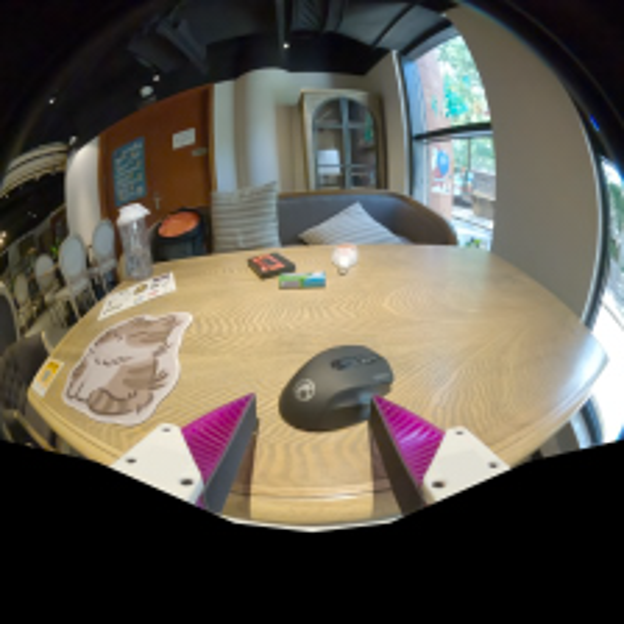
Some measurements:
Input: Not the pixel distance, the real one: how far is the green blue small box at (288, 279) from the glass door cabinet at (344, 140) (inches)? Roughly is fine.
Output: 92
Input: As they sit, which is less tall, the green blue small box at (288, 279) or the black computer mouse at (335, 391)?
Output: green blue small box
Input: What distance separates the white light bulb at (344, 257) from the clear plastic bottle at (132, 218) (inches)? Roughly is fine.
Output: 22
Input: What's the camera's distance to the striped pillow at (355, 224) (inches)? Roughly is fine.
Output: 53
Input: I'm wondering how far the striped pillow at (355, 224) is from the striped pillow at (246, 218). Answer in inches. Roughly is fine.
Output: 26
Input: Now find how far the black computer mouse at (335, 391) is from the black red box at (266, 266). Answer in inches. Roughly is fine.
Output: 15
